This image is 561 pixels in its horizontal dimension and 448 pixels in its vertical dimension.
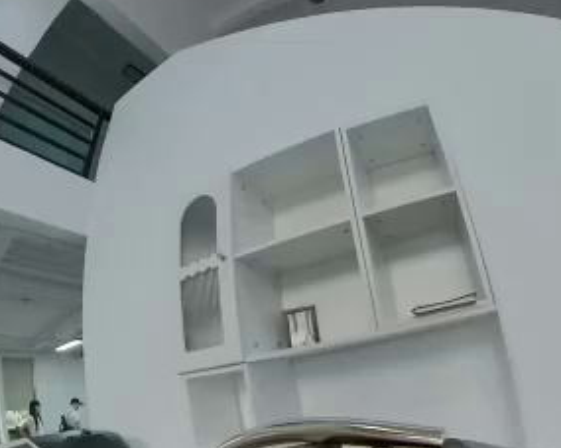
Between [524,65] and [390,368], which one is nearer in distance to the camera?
[390,368]

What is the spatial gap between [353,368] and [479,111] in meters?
1.062

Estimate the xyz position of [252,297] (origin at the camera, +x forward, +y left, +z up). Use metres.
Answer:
(0.965, 0.094, -0.230)

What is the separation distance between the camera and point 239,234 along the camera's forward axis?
1.029 m

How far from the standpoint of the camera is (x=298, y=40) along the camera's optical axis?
5.591ft

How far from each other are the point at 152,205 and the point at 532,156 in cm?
186.7

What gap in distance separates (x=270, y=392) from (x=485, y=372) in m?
0.666

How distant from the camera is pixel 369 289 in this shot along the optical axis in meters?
0.693

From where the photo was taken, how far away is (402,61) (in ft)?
4.074

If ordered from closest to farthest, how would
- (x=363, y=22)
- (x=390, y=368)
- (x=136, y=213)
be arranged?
(x=390, y=368) → (x=363, y=22) → (x=136, y=213)

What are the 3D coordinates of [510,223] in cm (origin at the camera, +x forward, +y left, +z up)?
(75.3, -70.3, 3.8)

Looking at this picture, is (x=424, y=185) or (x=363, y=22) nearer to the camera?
(x=424, y=185)

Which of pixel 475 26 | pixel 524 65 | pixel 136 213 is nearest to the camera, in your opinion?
pixel 524 65

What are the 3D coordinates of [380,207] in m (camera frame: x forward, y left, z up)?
(0.755, -0.254, 0.050)

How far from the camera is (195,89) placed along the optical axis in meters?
2.060

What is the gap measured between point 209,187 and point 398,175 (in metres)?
0.671

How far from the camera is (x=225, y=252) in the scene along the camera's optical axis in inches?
38.71

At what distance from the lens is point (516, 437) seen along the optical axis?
50.8 centimetres

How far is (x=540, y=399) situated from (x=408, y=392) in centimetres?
41.3

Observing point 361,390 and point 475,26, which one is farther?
point 475,26

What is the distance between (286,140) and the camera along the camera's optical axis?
139.4 cm

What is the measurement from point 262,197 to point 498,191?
2.837 feet

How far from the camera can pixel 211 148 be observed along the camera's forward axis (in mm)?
1676
